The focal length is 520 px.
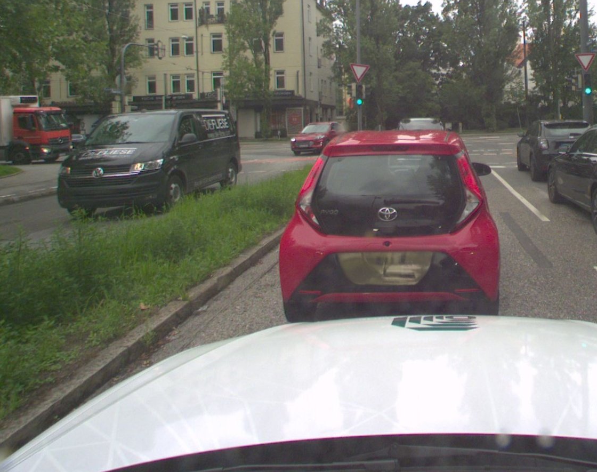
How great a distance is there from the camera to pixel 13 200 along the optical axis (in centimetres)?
1449

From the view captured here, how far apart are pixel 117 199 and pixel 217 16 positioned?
54.4 meters

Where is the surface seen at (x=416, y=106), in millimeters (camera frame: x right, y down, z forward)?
(13230, -14069, 56377)

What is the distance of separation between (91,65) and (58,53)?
0.97m

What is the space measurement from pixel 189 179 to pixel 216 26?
53.7 meters

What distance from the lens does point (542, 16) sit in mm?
47457

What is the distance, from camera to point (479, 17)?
45749 millimetres

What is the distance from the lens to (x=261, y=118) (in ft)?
225

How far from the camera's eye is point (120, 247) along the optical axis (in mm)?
5223

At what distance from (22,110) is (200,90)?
3317 cm

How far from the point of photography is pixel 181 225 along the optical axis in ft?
22.6

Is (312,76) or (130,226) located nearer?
(130,226)

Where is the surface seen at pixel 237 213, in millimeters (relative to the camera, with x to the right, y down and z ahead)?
(-794, -340, 7831)

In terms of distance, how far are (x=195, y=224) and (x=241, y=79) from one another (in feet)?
158

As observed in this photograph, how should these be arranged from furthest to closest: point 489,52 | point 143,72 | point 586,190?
point 143,72
point 489,52
point 586,190

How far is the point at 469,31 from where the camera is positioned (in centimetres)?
4296

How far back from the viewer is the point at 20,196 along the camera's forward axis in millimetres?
14934

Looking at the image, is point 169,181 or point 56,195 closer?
point 169,181

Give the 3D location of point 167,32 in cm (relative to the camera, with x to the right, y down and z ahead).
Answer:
(-1510, -2347, 6252)

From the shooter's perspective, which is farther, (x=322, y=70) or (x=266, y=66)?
(x=322, y=70)

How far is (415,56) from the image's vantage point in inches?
2656

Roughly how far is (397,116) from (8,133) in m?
39.2

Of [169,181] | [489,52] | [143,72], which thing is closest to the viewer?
[169,181]
